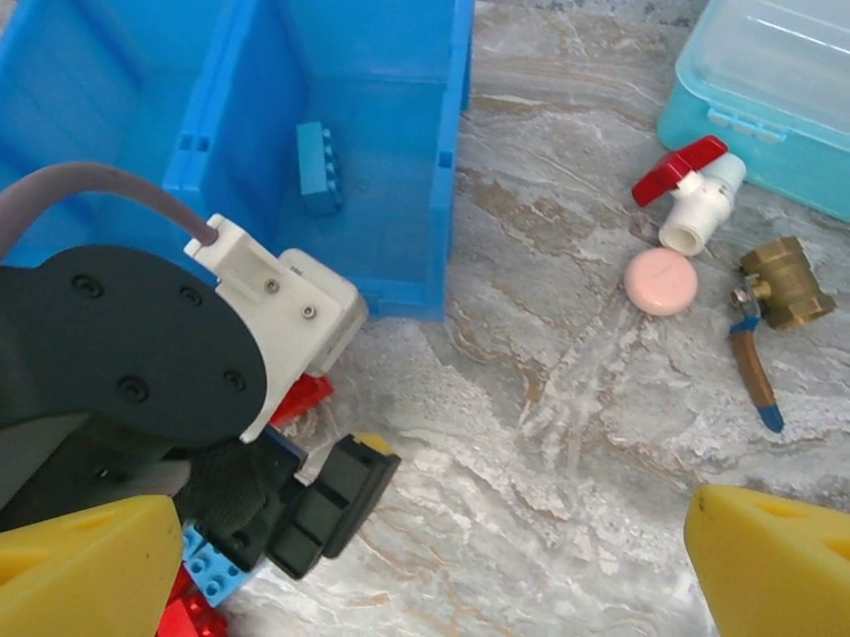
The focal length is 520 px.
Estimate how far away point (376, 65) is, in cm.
43.2
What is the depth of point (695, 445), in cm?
33.9
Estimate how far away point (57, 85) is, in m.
0.369
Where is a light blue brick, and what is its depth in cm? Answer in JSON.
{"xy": [316, 166], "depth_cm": 38.3}
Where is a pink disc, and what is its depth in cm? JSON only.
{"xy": [660, 282], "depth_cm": 35.7}
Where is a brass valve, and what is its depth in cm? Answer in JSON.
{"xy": [784, 282], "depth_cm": 34.1}
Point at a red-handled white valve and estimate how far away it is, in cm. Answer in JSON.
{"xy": [691, 193], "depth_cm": 36.2}
